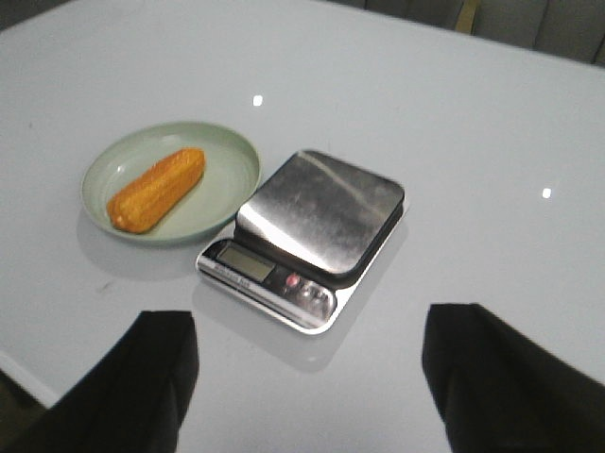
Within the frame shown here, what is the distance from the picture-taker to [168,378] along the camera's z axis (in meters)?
0.091

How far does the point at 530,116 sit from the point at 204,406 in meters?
0.563

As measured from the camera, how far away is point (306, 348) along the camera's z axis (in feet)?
1.301

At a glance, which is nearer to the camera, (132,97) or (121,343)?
(121,343)

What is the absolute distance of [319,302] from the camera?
1.317 feet

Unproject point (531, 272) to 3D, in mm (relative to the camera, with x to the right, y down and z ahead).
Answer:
(225, 55, 454)

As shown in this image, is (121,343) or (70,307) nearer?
(121,343)

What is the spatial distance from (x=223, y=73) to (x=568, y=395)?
736 mm

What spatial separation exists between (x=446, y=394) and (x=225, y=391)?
309 mm

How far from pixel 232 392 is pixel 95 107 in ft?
1.602

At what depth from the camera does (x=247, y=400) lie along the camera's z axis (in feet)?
1.202

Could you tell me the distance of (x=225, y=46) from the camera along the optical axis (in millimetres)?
806

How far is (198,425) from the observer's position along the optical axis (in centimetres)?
35.4

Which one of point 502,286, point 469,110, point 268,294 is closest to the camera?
point 268,294

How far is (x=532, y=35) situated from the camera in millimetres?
987

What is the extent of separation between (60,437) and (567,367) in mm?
84

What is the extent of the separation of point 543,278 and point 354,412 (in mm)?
230

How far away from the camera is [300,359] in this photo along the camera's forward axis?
390 mm

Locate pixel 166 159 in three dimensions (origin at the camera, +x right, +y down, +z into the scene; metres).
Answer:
(-0.146, -0.061, 0.515)

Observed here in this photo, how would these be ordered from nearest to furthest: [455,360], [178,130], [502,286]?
[455,360], [502,286], [178,130]

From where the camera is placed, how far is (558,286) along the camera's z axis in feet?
1.451

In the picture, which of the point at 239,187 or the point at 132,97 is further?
the point at 132,97

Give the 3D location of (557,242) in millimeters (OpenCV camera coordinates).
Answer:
(265, 27, 482)
